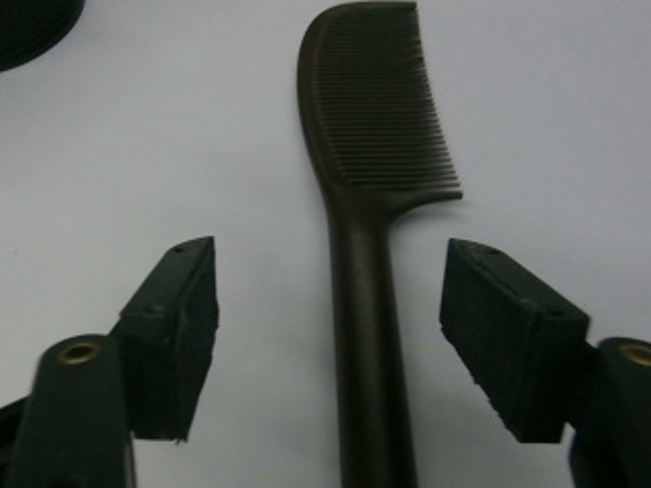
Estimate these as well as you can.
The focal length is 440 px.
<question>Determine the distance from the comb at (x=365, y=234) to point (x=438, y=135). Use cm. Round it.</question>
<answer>Estimated: 5 centimetres.</answer>
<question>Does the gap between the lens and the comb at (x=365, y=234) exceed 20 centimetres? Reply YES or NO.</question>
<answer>NO.</answer>
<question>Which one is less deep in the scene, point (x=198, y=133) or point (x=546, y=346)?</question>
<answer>Point (x=546, y=346) is nearer.</answer>
